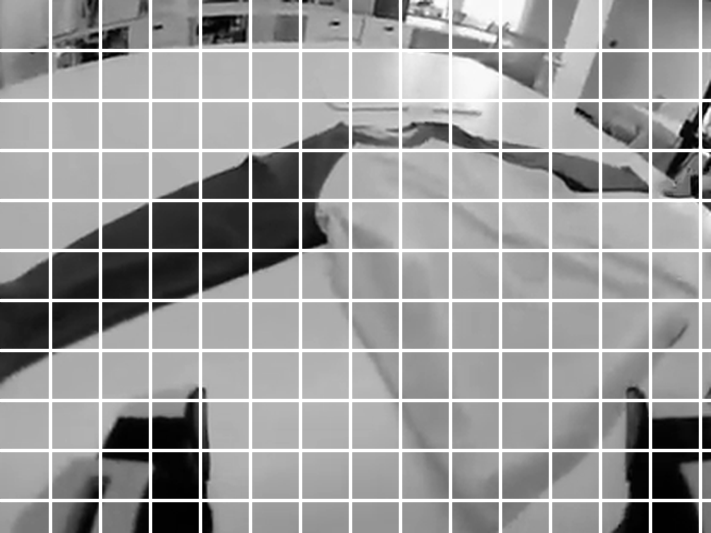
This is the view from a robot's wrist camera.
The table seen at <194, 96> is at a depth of 19.8 inches.
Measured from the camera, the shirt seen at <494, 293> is 10.1 inches away.
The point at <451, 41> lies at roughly 103.6 inches from the camera.
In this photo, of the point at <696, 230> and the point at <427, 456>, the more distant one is the point at <696, 230>.
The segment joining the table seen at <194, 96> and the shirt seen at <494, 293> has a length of 21.1 inches.
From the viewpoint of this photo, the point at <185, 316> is 8.5 inches away.
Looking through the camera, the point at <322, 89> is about 22.8 inches away.
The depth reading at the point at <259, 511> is 5.4 inches.
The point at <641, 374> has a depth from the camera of 8.1 inches.
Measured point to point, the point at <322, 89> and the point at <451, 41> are 109.1 inches apart.
